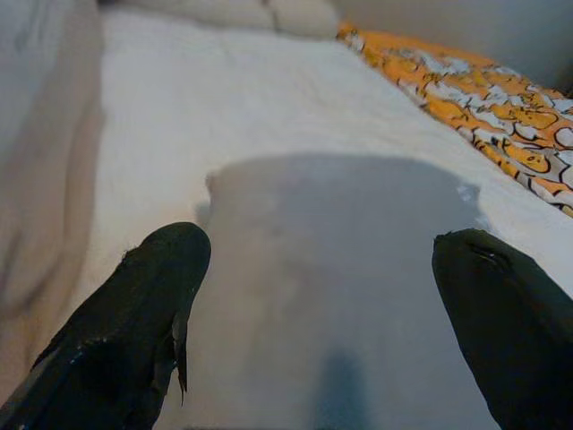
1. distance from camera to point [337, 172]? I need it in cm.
27.8cm
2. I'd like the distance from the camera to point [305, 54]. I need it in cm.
91.5cm
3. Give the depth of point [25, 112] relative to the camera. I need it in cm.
31.4cm
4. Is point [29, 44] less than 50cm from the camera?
yes
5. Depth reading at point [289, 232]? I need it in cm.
21.9cm
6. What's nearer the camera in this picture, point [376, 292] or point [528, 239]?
point [376, 292]
